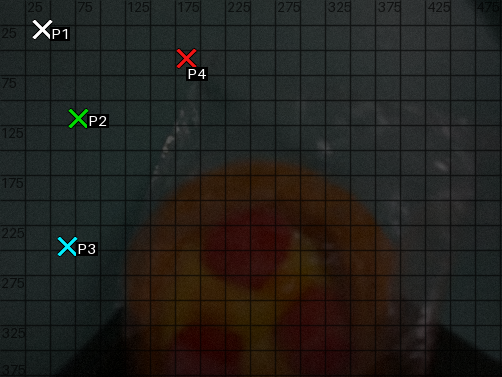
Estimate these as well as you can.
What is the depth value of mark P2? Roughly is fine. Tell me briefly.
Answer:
13 centimetres.
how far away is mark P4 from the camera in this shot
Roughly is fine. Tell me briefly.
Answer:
About 14 centimetres from the camera.
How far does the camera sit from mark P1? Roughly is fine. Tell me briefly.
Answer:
13 centimetres from the camera.
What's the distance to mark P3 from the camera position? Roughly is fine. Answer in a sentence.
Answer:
Its depth is about 13 centimetres.
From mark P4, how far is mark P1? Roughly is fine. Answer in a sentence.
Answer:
The distance is about 4 centimetres.
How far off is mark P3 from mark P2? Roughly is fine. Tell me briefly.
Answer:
Straight line: 4 centimetres.
